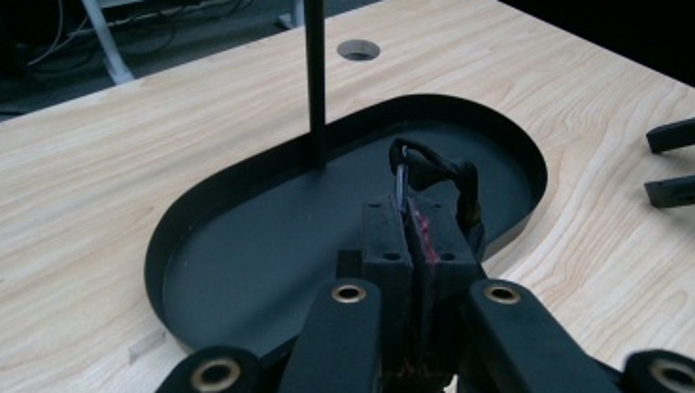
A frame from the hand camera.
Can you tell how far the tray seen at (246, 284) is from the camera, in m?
~0.263 m
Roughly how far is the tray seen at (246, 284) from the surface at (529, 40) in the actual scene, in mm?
~449 mm
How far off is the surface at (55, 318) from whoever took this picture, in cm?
~24.9 cm
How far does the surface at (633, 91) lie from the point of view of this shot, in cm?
~43.0 cm
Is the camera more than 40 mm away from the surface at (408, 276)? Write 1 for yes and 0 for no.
1
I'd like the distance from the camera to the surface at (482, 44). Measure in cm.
~49.0 cm
